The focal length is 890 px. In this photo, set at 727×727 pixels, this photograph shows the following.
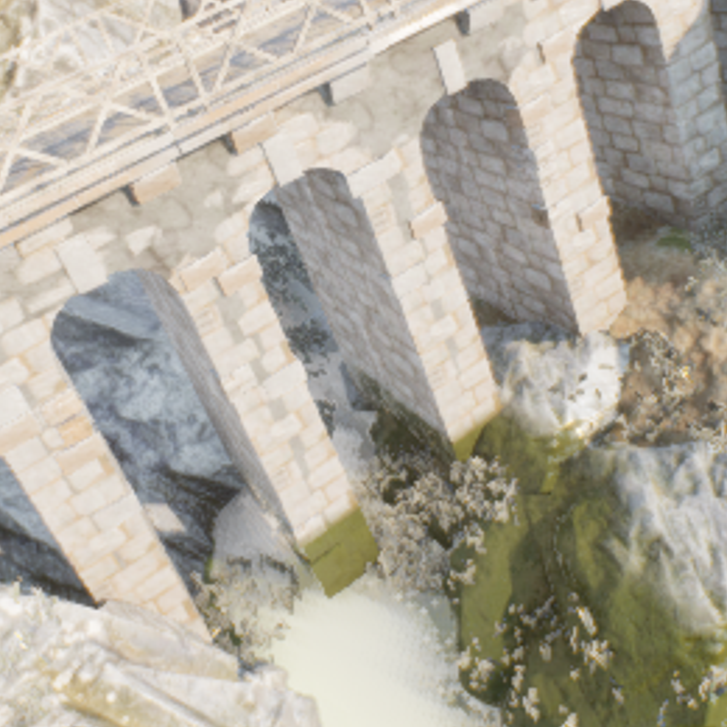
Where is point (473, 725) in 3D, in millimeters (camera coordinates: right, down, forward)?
(1425, 4734, 13256)

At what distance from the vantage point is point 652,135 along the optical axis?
16.1 m

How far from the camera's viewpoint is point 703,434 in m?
13.4

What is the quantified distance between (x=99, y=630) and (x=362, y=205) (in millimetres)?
6821

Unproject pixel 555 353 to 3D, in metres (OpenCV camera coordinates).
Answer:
(3.32, -0.32, 16.25)

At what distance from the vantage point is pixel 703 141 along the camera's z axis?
1590 centimetres

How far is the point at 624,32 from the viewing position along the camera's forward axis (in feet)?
49.7

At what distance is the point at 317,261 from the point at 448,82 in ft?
16.0

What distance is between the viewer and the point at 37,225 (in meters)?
10.5

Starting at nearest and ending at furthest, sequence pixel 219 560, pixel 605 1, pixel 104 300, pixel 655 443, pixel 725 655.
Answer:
1. pixel 725 655
2. pixel 605 1
3. pixel 655 443
4. pixel 219 560
5. pixel 104 300

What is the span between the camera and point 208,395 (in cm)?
1572

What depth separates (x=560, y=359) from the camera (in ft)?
52.8

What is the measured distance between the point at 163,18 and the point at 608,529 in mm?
21480

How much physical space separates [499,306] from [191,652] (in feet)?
29.4

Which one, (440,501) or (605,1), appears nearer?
(605,1)

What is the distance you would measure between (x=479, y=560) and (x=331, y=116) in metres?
7.06

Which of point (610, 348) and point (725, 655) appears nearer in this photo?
point (725, 655)

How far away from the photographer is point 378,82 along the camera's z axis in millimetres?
12354

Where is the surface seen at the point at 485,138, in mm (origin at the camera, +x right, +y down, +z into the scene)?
(2053, -3934, 15067)

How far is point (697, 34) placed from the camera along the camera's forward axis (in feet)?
49.0

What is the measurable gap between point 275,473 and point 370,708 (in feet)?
11.6

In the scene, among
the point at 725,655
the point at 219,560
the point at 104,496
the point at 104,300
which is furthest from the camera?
the point at 104,300

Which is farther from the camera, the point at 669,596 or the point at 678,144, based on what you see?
the point at 678,144
